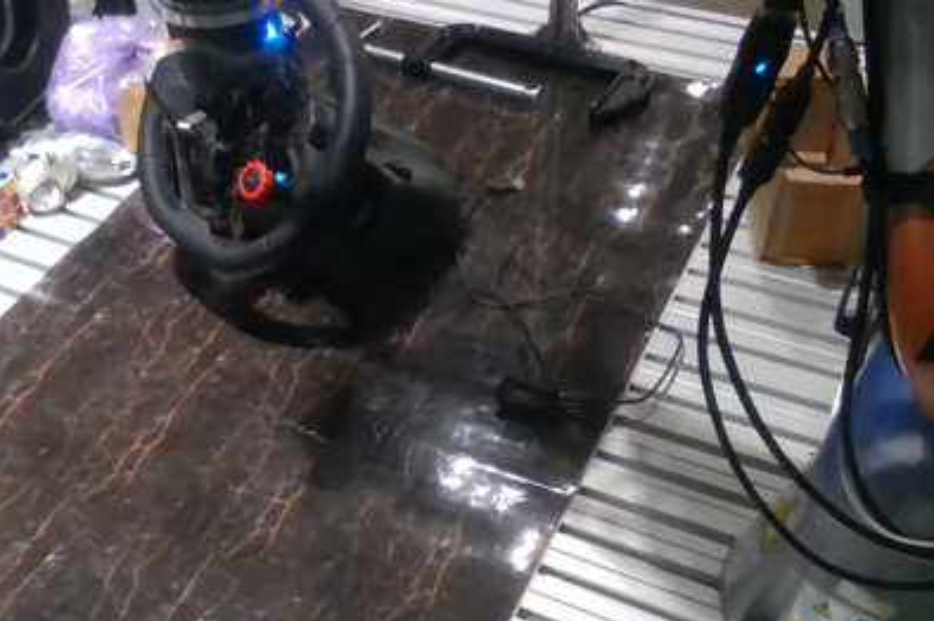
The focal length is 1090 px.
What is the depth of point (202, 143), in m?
0.73
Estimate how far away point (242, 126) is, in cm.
75.3
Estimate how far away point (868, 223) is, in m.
0.52
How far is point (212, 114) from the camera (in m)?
0.73
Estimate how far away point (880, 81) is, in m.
0.49
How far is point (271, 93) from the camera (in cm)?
76.9
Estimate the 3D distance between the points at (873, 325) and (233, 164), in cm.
43.7
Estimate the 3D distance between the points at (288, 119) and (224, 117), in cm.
8.4
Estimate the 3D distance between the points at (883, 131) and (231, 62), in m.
0.40
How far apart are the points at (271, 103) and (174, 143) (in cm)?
8.5
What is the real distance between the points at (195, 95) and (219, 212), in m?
0.09
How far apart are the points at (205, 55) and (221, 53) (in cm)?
1.2
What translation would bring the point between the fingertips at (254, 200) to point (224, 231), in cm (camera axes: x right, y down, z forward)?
-1.8, 3.0, -3.6
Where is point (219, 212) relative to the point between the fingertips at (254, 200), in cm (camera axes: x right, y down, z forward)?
-1.9, 1.9, -5.0
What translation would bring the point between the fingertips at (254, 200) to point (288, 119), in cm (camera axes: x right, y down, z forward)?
2.7, -5.7, -1.7
